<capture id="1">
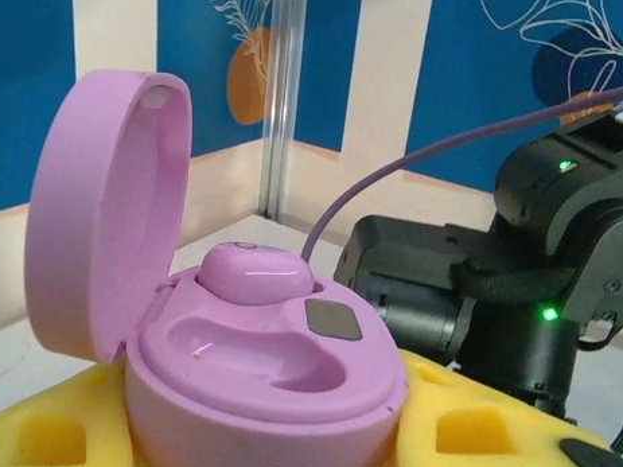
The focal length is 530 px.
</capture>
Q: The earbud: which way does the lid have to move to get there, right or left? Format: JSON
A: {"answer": "right"}
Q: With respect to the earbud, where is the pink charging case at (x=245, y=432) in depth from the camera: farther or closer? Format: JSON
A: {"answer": "closer"}
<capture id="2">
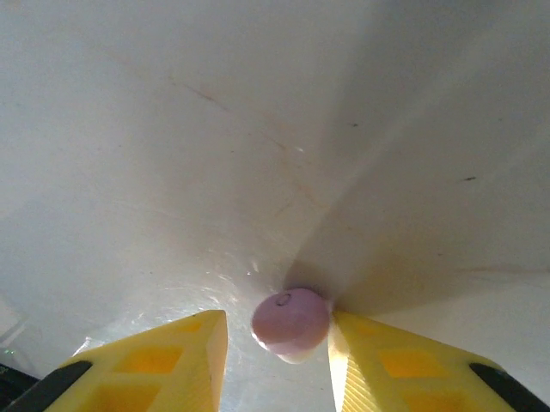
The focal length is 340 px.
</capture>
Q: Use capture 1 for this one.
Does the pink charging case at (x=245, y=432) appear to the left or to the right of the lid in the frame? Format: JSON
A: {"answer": "right"}
